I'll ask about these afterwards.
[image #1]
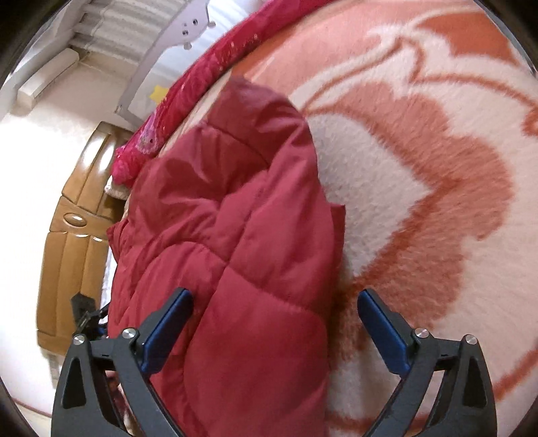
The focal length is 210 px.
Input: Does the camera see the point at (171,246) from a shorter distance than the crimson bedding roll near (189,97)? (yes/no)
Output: Yes.
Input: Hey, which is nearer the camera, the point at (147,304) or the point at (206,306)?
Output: point at (206,306)
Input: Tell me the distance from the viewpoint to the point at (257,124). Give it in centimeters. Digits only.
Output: 13.4
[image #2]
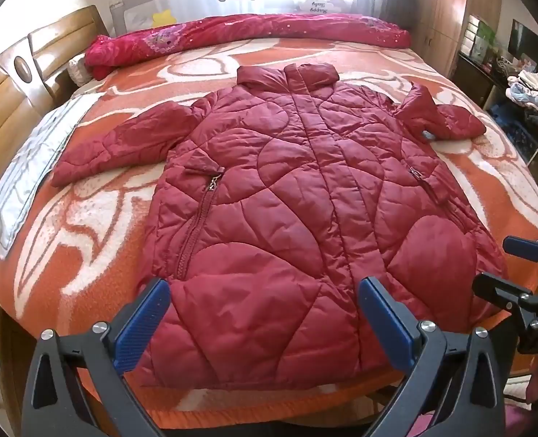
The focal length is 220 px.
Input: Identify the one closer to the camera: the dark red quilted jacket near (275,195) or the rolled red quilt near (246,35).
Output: dark red quilted jacket
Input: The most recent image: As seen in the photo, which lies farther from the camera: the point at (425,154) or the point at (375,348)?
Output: point at (425,154)
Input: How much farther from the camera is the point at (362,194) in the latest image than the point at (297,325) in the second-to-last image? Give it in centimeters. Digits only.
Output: 18.8
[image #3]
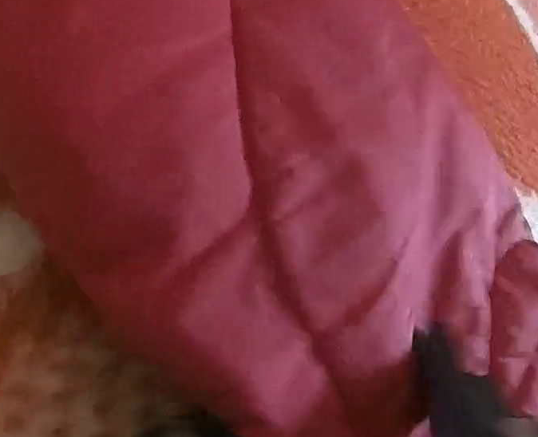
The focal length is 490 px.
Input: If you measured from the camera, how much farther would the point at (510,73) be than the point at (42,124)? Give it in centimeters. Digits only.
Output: 14.0
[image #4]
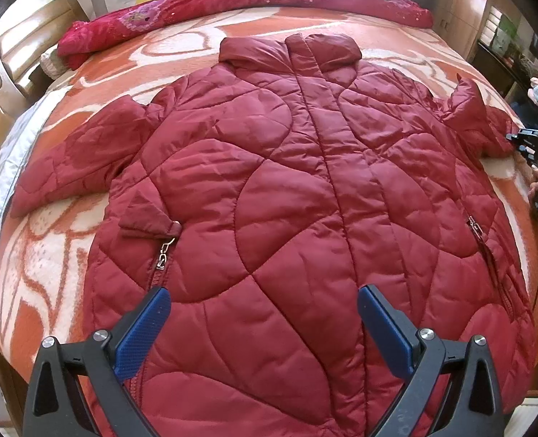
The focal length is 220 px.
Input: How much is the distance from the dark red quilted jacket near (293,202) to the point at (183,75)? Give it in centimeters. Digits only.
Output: 37.4
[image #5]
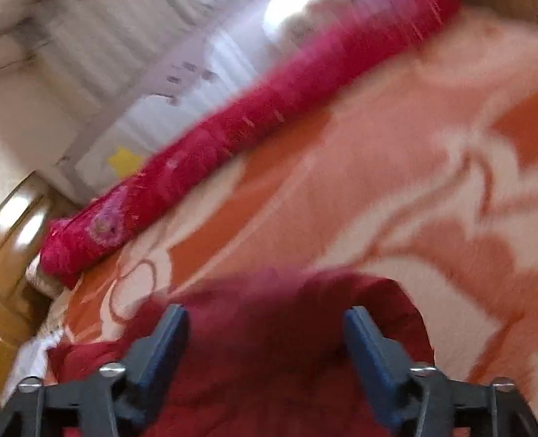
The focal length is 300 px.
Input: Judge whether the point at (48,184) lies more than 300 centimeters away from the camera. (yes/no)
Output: No.
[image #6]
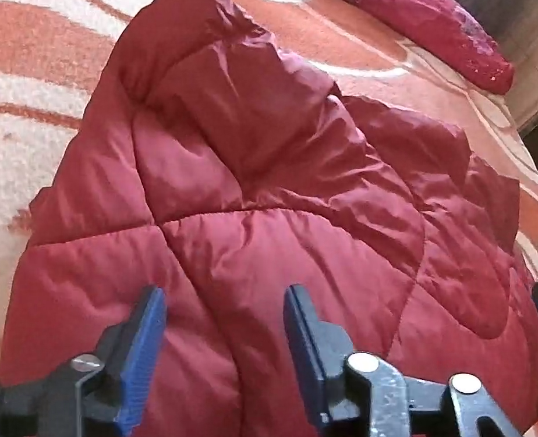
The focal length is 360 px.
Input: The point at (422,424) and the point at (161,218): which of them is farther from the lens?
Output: point at (161,218)
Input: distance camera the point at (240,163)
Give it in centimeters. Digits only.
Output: 17.8
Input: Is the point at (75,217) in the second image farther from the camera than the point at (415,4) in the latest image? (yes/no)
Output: No.
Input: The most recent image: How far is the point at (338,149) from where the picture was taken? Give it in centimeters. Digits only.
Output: 20.5
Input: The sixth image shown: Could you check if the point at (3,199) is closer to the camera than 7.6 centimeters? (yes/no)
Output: No.
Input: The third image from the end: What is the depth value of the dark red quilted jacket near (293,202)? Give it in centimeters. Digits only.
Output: 17.7
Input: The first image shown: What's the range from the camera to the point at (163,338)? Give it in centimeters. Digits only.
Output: 7.6
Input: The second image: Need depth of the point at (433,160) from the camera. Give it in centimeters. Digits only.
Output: 30.9
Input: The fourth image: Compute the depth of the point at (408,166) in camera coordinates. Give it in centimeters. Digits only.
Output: 19.7
